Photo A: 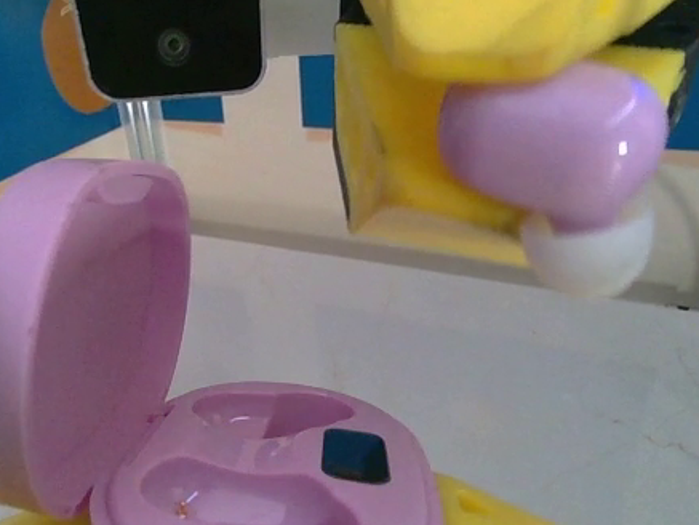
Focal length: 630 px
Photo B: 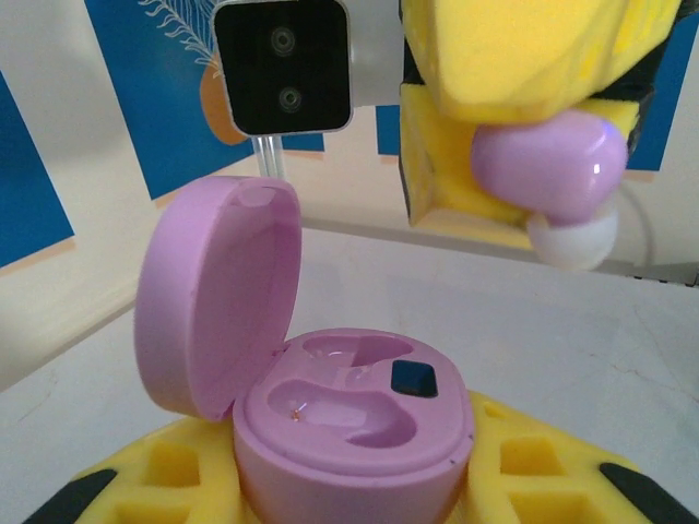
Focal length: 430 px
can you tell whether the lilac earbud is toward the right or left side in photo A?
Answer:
right
